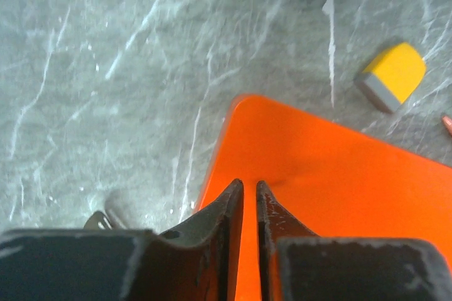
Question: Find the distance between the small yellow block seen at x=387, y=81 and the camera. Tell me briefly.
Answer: Somewhere near 23.1 centimetres.

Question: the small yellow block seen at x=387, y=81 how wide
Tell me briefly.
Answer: 5.5 centimetres or so.

